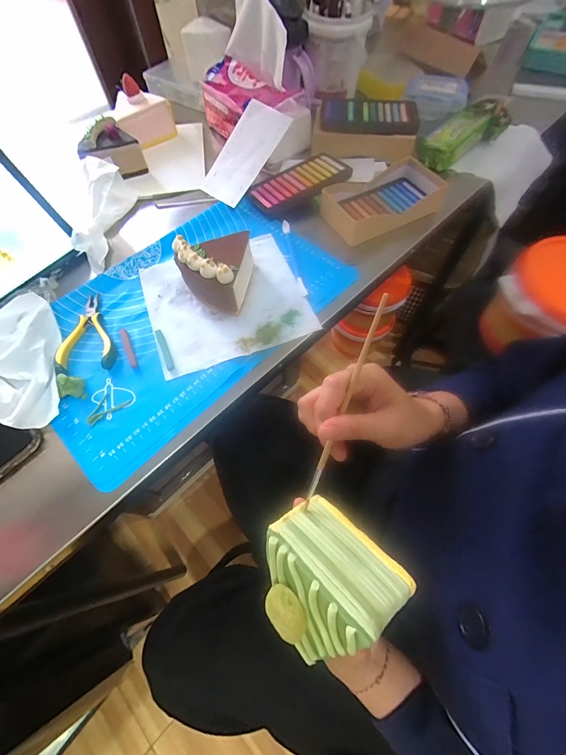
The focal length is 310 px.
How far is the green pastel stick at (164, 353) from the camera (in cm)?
37.4
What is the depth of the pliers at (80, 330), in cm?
38.2
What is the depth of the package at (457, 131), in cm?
52.9
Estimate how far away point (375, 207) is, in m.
0.449
